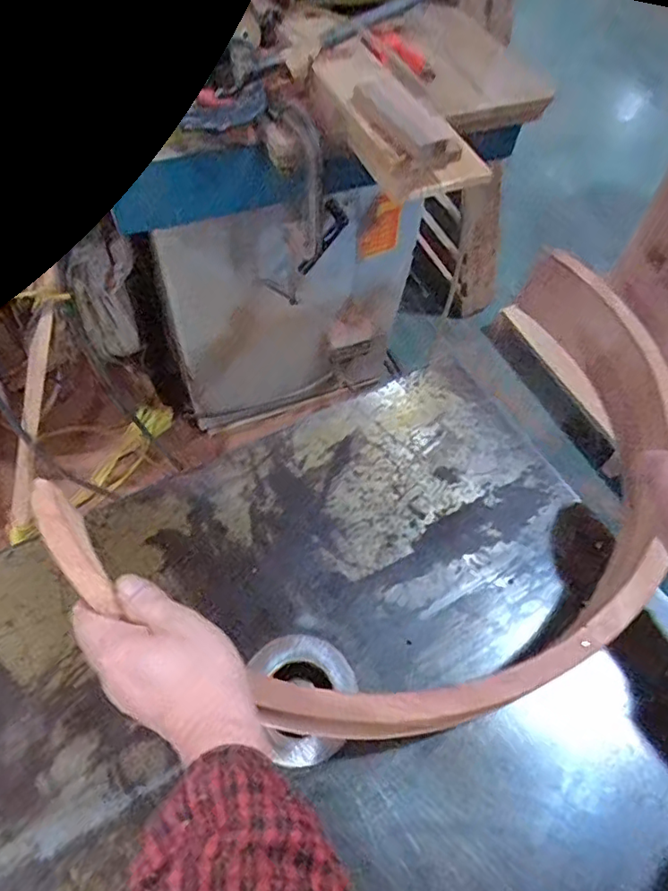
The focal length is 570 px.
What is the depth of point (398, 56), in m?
0.795
